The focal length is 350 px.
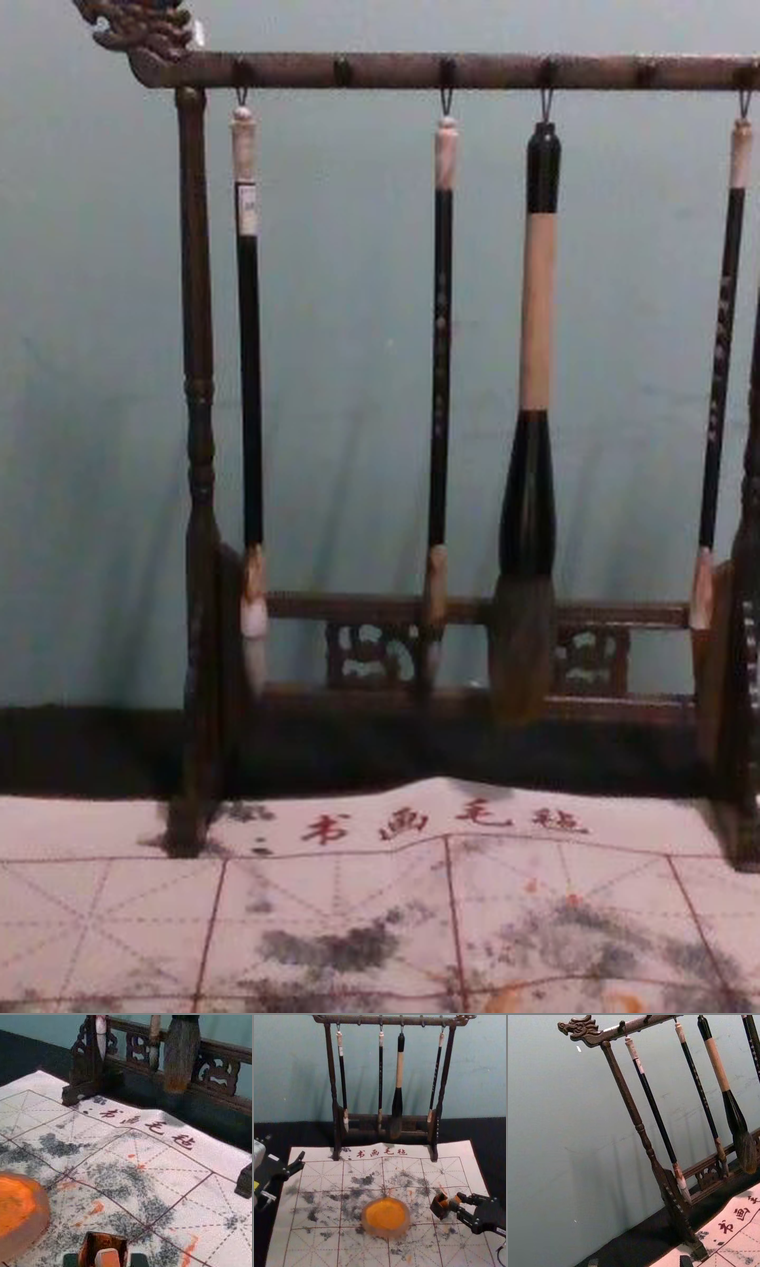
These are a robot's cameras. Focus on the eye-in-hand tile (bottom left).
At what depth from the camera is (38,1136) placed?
1.294 feet

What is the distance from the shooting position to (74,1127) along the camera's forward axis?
41.2 cm

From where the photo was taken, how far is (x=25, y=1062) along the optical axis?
59.8 centimetres

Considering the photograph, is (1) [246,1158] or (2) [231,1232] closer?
(2) [231,1232]

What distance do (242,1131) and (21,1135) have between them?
0.246 m

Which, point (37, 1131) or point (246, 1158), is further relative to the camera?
point (37, 1131)

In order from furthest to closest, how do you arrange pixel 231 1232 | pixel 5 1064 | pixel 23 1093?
pixel 5 1064, pixel 23 1093, pixel 231 1232

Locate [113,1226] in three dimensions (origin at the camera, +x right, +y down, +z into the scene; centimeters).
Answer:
(-1.0, 6.7, 27.5)

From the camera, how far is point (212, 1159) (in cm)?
35.3

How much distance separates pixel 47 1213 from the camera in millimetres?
274

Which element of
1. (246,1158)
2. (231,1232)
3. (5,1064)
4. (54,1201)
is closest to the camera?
(231,1232)

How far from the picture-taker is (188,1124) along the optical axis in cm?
40.6

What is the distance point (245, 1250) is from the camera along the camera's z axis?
0.260 metres

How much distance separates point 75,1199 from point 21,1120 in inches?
6.74

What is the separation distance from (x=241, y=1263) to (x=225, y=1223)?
3.7 cm

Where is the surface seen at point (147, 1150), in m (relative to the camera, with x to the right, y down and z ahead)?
(0.021, 0.010, 0.358)

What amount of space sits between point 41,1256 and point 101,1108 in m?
0.239

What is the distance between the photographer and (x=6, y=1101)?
472 mm

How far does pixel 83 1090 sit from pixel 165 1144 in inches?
6.04

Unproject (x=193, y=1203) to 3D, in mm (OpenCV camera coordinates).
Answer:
(55, 53, 301)

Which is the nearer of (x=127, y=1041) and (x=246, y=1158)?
(x=246, y=1158)

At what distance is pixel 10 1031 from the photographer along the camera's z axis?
0.772 metres
